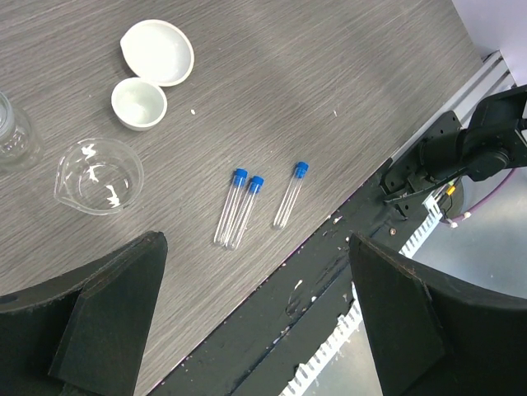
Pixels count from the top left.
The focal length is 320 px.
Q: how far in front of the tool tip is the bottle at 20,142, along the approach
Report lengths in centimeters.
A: roughly 9.1 cm
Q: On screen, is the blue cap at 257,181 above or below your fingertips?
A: above
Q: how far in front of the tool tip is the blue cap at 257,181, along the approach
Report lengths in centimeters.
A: roughly 15.7 cm
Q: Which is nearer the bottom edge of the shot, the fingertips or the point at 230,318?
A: the point at 230,318
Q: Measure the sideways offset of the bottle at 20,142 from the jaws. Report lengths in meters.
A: 0.163 m left
